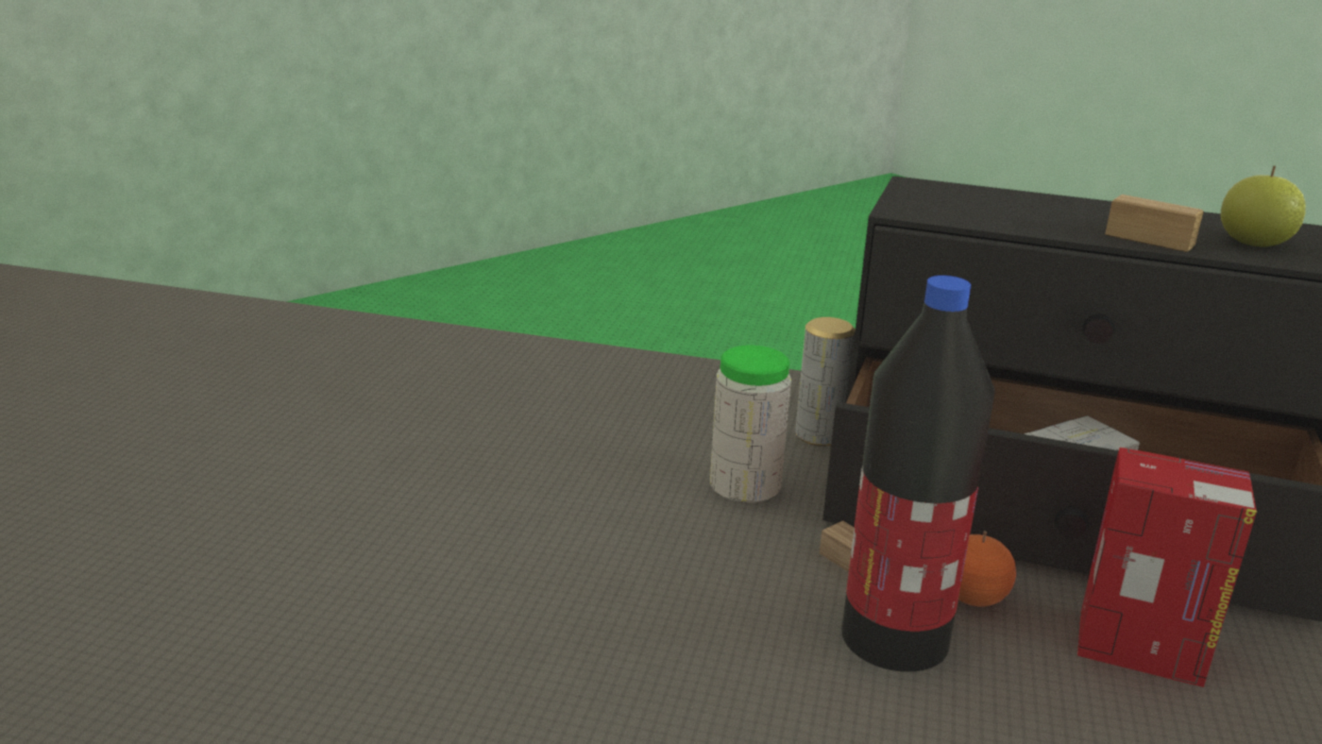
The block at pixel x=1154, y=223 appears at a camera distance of 103.8 centimeters.
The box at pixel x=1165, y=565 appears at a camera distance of 85.8 centimeters.
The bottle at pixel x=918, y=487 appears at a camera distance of 82.2 centimeters.
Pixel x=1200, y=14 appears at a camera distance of 366.6 centimeters.
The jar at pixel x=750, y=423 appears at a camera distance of 107.0 centimeters.
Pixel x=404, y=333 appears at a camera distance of 147.2 centimeters.
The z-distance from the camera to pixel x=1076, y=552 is 100.6 centimeters.
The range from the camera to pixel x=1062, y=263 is 104.3 centimeters.
